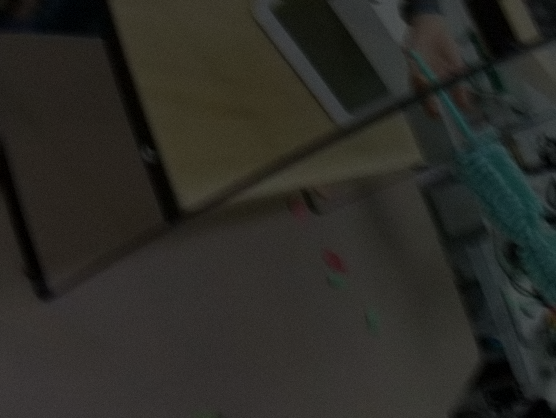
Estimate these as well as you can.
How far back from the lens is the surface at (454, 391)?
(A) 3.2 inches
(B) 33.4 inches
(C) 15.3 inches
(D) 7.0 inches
(B)
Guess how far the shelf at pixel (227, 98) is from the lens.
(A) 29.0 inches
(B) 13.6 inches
(B)
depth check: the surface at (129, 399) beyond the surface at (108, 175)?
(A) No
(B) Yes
(A)
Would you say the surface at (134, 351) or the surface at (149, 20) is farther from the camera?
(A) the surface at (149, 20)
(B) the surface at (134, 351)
(B)
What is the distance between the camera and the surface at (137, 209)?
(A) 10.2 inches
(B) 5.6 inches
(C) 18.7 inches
(C)
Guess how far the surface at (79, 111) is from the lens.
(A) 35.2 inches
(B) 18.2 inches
(B)
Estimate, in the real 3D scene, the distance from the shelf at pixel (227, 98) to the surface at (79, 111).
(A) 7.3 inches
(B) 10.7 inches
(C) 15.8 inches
(A)
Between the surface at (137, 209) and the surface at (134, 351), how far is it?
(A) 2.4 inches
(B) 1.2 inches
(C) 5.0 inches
(C)
